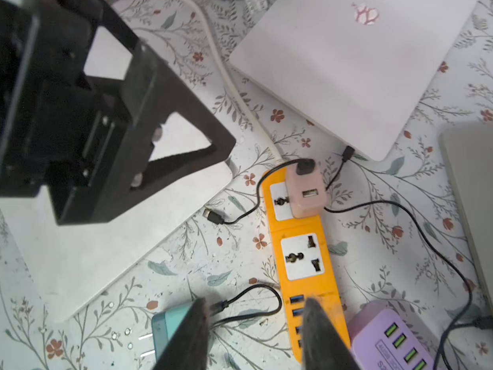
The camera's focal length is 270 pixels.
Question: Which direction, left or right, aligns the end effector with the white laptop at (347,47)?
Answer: right

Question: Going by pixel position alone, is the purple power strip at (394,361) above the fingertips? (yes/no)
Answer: no

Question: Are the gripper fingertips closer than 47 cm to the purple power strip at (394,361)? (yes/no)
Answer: yes

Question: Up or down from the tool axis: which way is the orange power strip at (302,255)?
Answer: down

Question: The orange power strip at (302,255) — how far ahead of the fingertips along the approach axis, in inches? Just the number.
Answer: 4.7

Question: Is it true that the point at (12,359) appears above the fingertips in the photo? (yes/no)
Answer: no

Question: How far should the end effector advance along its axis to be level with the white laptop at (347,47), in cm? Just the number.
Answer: 29.1

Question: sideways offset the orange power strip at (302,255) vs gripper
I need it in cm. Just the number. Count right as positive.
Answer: 4.1

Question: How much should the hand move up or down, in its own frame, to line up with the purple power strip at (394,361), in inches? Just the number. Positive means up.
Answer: -5.6

